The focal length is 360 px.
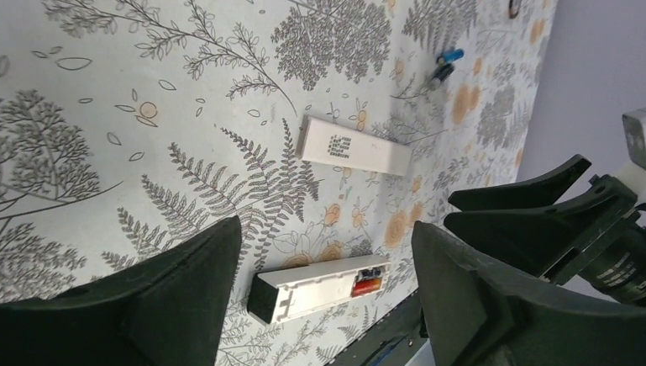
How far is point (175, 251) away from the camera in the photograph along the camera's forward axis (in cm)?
10.7

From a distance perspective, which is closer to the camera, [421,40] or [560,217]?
[560,217]

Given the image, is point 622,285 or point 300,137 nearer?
point 300,137

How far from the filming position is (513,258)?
0.278 metres

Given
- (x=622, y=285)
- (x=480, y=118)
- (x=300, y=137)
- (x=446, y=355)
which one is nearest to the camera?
(x=446, y=355)

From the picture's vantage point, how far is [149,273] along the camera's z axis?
0.089 metres

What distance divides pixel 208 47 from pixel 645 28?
2.465 feet

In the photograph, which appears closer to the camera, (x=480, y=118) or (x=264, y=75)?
(x=264, y=75)

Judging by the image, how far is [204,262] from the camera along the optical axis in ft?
0.335

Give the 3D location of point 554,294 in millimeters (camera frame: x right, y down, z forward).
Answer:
(48, 23, 73)

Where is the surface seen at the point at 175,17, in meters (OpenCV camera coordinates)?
(-0.065, -0.073, 0.162)

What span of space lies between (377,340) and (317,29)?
34.2cm

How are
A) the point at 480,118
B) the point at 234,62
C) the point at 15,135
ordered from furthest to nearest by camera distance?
the point at 480,118
the point at 234,62
the point at 15,135

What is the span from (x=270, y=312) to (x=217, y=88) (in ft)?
0.449

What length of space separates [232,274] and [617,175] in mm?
296

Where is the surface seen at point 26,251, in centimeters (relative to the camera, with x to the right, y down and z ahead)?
(-11.6, 2.7, 14.3)

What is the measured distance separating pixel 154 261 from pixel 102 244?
0.269 ft

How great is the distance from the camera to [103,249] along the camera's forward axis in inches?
6.46

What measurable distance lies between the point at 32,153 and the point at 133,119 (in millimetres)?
38

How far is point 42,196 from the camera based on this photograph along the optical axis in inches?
5.59

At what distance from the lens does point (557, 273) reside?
269 millimetres

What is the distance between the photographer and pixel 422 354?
54.2 cm

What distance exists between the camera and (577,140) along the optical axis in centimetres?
67.6
